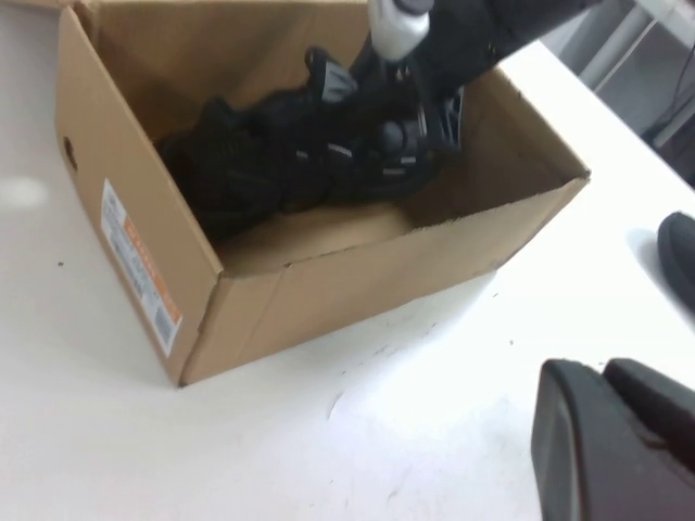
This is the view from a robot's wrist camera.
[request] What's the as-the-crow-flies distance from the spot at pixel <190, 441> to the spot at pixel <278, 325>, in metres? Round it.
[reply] 0.09
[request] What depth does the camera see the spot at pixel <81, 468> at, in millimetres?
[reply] 366
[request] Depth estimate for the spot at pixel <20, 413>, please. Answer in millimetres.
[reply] 371
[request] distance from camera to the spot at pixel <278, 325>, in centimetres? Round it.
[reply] 40
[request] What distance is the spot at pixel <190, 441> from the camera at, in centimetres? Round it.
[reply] 40
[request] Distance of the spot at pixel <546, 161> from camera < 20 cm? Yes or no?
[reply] no
